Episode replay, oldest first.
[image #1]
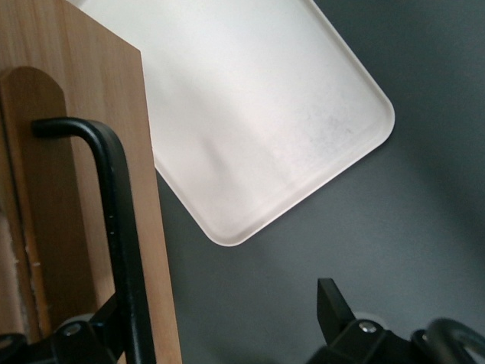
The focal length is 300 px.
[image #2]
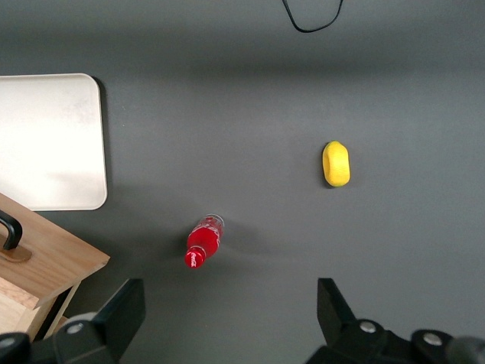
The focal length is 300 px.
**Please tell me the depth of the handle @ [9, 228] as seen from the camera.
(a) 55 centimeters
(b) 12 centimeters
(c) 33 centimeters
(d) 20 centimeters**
(c) 33 centimeters

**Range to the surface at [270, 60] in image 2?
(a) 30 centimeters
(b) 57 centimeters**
(b) 57 centimeters

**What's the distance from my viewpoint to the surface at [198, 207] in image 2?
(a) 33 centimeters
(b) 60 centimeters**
(b) 60 centimeters

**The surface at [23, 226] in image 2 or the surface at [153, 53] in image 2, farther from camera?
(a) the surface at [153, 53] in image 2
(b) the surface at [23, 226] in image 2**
(a) the surface at [153, 53] in image 2

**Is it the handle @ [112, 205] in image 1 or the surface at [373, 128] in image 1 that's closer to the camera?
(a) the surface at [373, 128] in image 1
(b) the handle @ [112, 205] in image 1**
(b) the handle @ [112, 205] in image 1

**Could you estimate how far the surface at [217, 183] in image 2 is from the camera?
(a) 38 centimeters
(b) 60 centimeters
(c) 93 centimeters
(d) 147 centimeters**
(b) 60 centimeters

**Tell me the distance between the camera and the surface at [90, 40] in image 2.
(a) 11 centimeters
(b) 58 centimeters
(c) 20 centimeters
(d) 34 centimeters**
(b) 58 centimeters

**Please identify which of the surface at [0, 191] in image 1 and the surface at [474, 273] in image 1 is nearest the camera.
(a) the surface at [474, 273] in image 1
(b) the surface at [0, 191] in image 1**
(b) the surface at [0, 191] in image 1

